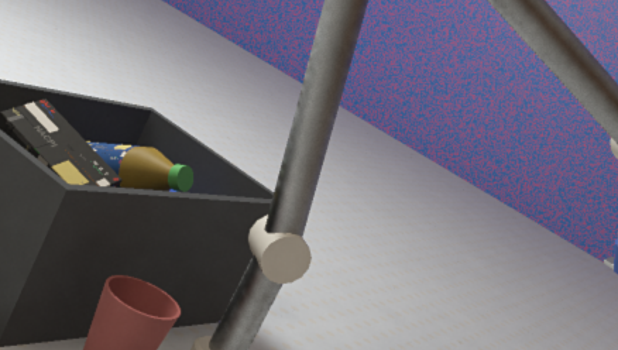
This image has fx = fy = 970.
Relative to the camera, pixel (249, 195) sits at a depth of 120.5cm.
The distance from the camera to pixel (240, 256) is 115.3cm.
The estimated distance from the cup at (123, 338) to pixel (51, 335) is 11.8cm.
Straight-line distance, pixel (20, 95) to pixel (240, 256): 31.3cm.
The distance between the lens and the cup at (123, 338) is 87.0cm.
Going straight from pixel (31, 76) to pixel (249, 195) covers 82.1cm.
